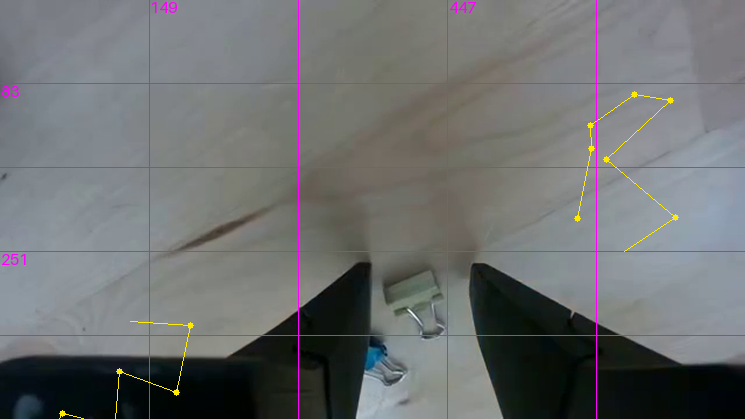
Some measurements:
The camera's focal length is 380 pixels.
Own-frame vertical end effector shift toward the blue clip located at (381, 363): Down
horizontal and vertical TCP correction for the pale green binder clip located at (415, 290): Right by 0.001 metres, down by 0.001 metres
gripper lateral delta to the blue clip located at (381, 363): Left by 0.008 metres
